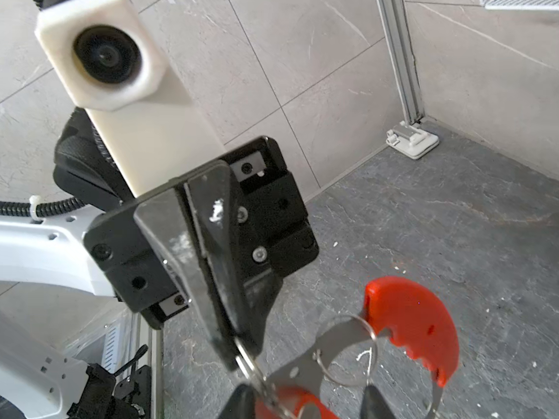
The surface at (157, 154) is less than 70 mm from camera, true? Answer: No.
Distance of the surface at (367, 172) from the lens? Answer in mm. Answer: 702
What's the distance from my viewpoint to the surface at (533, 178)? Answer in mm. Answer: 490
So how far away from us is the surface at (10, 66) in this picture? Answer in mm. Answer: 554
